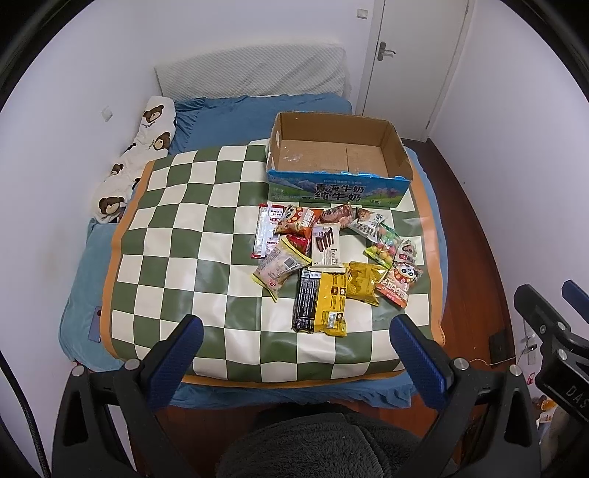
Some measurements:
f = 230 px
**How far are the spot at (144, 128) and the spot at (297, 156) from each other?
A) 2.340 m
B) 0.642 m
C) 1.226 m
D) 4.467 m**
C

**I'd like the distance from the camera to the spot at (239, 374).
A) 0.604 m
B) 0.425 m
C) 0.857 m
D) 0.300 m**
B

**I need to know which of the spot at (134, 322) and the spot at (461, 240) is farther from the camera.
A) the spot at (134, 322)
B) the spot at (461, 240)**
B

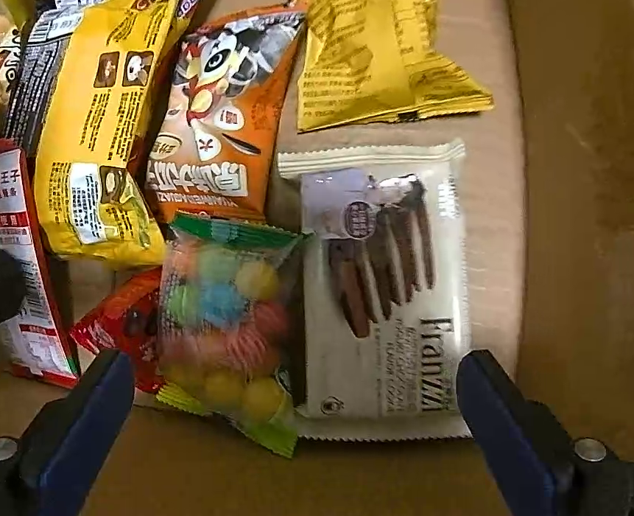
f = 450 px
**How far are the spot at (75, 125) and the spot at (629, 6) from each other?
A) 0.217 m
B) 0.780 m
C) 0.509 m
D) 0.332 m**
A

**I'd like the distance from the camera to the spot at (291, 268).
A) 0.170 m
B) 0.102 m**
A

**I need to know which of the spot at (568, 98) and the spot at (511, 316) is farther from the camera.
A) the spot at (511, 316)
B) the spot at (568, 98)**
A

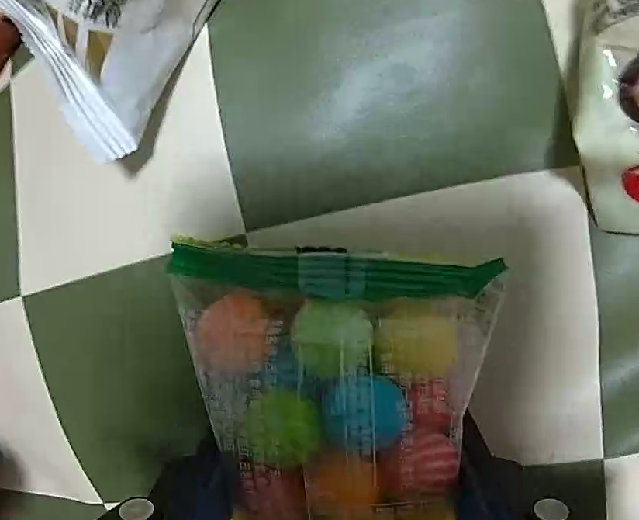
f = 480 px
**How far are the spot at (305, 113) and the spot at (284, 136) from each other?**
0.007 m

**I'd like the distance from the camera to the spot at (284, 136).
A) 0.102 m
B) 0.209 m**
A

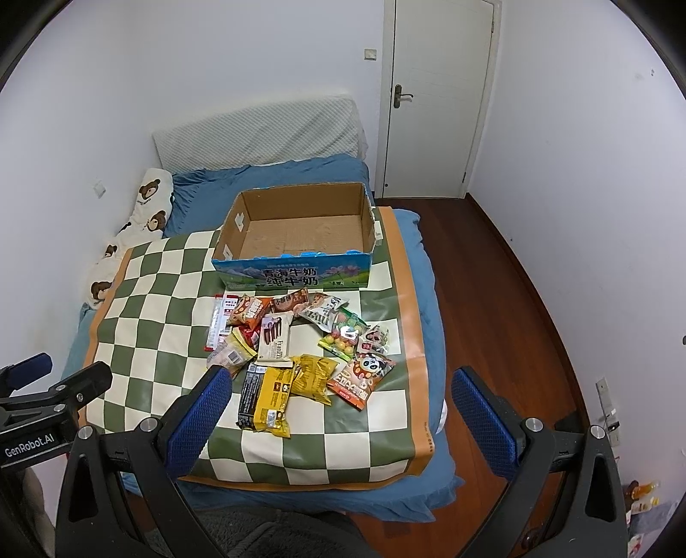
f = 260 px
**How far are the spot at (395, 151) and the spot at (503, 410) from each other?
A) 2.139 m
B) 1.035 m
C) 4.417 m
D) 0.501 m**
A

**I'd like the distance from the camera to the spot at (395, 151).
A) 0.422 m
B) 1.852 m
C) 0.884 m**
B

